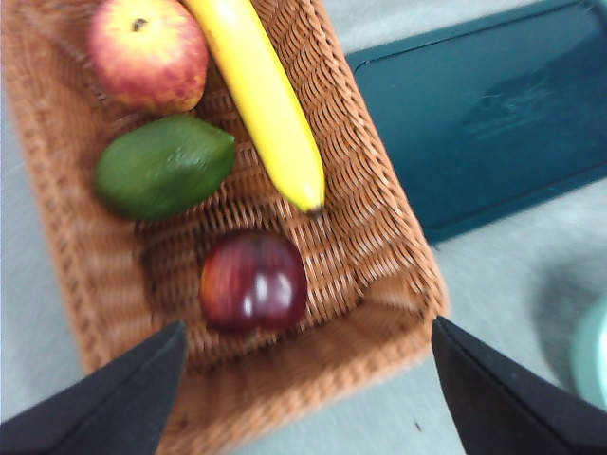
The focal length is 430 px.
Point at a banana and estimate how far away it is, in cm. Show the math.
Position in the image: (266, 94)
Edges: (239, 111), (291, 86)
Apparent span = sqrt((291 - 239)^2 + (111 - 86)^2) = 58 px
True span: about 3.7 cm
Depth = focal length * true span / apparent span = 430 * 3.7 / 58 = 27.4 cm
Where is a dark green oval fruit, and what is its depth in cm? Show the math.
Position in the image: (164, 166)
Edges: (99, 196), (234, 137)
Apparent span = sqrt((234 - 99)^2 + (196 - 137)^2) = 147 px
True span: about 8.6 cm
Depth = focal length * true span / apparent span = 430 * 8.6 / 147 = 25.2 cm
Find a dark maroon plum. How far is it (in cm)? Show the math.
Position in the image: (253, 281)
Edges: (201, 282), (306, 282)
Apparent span = 306 - 201 = 105 px
True span: about 6.0 cm
Depth = focal length * true span / apparent span = 430 * 6.0 / 105 = 24.6 cm
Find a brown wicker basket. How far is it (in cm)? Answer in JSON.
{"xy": [378, 237], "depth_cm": 27.2}
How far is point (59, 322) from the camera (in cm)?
27.7
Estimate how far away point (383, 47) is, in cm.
34.9
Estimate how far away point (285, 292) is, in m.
0.240
